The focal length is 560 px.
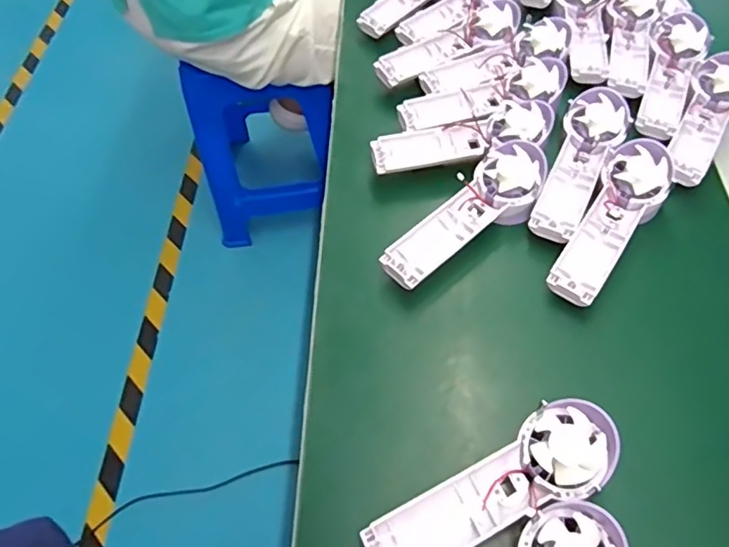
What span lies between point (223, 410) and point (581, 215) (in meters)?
0.909

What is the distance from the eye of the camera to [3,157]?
5.347ft

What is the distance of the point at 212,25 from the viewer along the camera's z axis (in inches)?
36.38

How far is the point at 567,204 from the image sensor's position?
491mm

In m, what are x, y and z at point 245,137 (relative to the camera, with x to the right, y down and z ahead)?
(-0.314, -0.376, 1.604)

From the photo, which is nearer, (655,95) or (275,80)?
(655,95)

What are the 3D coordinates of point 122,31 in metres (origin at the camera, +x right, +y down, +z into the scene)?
(-0.691, -0.712, 1.760)

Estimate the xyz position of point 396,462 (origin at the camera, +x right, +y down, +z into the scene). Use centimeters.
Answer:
(2.7, 14.4, 43.1)

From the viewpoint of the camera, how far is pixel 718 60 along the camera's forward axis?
54.6 centimetres

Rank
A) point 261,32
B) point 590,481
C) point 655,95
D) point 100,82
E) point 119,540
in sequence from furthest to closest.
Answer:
point 100,82 > point 119,540 > point 261,32 > point 655,95 > point 590,481

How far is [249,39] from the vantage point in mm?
964

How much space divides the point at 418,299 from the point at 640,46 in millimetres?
406

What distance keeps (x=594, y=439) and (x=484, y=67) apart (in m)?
0.413

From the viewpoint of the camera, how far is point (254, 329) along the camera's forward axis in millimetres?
1262

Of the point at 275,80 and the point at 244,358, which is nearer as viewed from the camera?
the point at 275,80

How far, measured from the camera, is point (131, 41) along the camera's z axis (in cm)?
175.4

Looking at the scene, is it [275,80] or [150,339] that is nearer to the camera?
[275,80]

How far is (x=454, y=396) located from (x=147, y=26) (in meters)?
0.874

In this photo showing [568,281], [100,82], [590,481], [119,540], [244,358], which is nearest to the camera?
[590,481]

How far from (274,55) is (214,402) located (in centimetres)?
68.3

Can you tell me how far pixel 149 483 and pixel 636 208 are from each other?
3.341 feet

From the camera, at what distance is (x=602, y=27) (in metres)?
0.620

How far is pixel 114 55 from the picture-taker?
1.766 m
